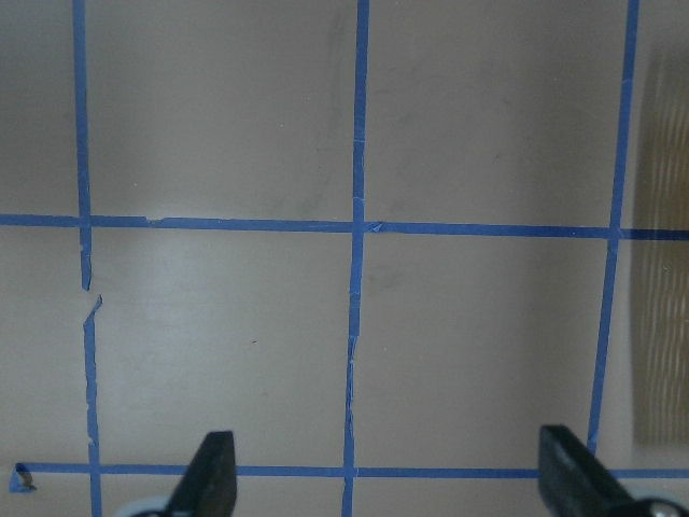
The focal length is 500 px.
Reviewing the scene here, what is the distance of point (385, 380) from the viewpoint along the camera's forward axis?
0.477 m

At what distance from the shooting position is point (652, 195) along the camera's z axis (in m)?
0.459

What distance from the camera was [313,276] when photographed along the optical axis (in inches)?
18.15

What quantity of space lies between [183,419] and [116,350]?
90mm

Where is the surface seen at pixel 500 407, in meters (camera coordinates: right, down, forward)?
(0.148, 0.144, 0.484)

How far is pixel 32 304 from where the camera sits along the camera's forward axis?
1.502 feet

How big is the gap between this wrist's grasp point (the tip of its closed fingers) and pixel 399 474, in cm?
36.7

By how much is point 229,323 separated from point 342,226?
0.138 metres

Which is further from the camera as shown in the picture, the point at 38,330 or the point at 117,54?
the point at 38,330

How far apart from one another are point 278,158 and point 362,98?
0.091 m

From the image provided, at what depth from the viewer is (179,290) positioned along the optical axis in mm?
460

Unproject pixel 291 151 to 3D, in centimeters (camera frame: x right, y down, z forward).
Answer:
(-4.9, -9.5, 44.4)

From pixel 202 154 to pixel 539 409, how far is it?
0.397 meters

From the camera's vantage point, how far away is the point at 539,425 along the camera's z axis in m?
0.488

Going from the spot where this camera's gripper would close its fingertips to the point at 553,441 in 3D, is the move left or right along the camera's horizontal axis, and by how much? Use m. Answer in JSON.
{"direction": "right", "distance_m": 0.044}

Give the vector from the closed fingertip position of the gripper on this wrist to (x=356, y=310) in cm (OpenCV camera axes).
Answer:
(-0.2, -0.9, 30.6)

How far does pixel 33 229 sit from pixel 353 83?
314mm

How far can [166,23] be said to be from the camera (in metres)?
0.426

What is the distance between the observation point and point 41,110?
43.4 centimetres

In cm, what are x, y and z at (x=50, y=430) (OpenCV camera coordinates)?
(-28.3, 16.4, 47.6)

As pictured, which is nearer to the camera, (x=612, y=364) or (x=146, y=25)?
(x=146, y=25)

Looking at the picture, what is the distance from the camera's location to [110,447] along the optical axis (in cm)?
48.0

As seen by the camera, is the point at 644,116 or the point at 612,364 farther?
the point at 612,364

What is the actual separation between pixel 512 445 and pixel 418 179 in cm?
27.5

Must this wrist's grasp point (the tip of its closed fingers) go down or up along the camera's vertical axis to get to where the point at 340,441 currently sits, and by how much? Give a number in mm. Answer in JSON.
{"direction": "down", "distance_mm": 119}
